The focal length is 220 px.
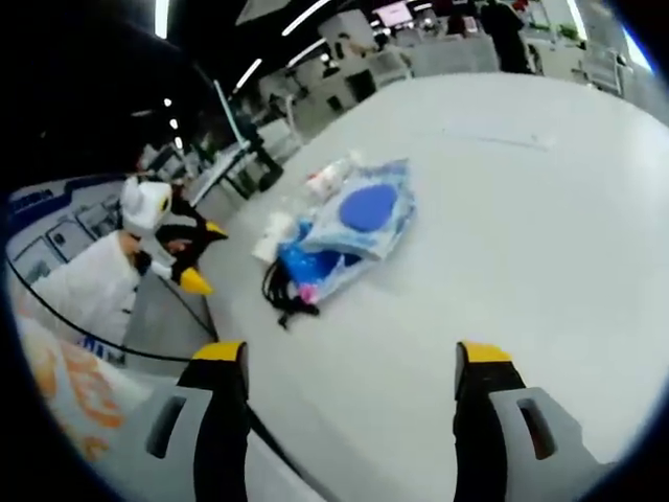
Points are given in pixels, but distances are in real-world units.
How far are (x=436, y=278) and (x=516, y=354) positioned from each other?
11.9 cm

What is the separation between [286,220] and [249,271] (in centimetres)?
14.2

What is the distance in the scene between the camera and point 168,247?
27.9 cm

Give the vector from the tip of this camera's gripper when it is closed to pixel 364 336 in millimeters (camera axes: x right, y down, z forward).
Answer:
(9, 41, 92)

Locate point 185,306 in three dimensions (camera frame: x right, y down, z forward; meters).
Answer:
(-0.347, 0.134, 0.375)

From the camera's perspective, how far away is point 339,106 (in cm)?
400.5

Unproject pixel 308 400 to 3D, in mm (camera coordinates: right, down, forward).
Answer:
(-40, 169, 196)

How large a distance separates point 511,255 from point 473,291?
0.061 meters

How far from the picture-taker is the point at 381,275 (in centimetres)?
25.8

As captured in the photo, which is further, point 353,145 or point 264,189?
point 264,189

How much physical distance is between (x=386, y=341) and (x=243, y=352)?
0.153 metres

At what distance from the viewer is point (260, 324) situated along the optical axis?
0.983 feet

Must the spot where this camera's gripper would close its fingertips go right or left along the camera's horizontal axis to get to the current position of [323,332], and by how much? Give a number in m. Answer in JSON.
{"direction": "left", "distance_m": 0.037}

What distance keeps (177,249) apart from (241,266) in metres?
0.157

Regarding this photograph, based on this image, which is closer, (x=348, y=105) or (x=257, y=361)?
(x=257, y=361)

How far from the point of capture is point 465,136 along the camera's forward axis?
1.133ft

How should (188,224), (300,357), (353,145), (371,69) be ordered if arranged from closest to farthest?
(300,357), (188,224), (353,145), (371,69)

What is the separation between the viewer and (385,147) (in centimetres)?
44.7

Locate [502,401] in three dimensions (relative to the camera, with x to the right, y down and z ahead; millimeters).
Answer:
(56, 56, 49)

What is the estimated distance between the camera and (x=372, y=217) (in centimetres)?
28.6

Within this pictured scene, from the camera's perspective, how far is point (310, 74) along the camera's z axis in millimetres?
3527

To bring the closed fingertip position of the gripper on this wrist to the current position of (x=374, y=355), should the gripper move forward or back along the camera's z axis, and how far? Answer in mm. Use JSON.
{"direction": "forward", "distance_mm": 73}

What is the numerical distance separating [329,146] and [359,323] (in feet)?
1.750

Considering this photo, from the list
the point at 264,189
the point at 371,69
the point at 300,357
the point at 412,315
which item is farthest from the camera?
the point at 371,69

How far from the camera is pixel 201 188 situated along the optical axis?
0.559 meters

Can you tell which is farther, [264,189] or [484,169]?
[264,189]

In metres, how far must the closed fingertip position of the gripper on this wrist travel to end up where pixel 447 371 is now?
0.102
